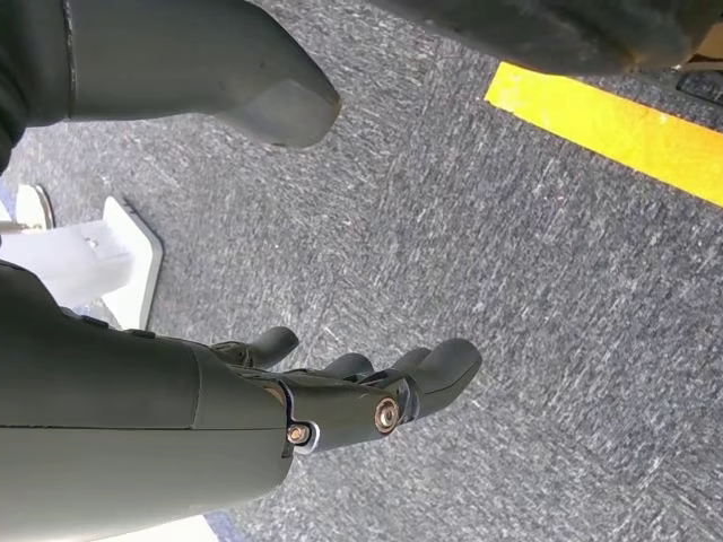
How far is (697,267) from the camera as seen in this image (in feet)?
1.792

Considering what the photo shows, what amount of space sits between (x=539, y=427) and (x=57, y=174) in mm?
1649

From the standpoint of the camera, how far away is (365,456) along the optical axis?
0.886 meters

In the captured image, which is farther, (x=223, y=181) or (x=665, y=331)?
(x=223, y=181)

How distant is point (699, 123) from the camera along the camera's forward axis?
529 mm

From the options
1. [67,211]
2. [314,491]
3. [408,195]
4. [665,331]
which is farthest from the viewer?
[67,211]

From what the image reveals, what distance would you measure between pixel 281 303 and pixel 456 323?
1.261 ft

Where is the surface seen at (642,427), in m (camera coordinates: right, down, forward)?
(0.342, 0.191, 0.600)

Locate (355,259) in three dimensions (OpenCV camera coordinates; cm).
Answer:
(-1.2, -2.0, 84.5)

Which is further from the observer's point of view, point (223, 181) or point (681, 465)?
point (223, 181)

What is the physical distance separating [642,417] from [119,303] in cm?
123.9

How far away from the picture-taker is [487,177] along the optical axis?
0.681m

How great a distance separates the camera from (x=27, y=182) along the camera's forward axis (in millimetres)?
1765

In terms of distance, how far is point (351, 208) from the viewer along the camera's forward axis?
0.836 meters

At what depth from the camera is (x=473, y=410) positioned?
0.739 metres

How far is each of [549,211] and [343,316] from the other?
397mm

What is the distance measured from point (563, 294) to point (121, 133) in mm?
1194

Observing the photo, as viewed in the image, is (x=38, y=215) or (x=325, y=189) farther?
(x=38, y=215)

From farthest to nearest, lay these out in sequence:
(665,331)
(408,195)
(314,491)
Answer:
(314,491), (408,195), (665,331)

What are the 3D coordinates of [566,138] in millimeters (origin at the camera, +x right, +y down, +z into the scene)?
(253, -164, 613)

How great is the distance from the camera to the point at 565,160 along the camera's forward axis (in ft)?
2.025

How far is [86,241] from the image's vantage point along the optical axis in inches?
46.41

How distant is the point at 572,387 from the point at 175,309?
3.132ft
